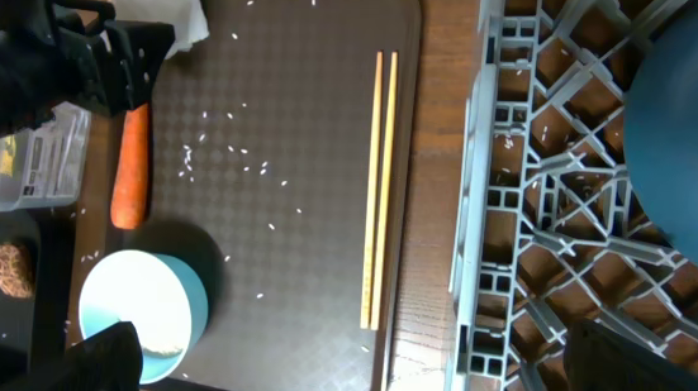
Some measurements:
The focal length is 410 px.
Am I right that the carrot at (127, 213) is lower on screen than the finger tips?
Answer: No.
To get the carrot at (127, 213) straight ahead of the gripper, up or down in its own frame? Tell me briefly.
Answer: Go down.
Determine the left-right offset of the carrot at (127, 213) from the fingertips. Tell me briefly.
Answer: Looks like 22.1 centimeters left.
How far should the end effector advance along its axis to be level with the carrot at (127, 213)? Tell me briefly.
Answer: 28.0 centimeters along the approach axis.
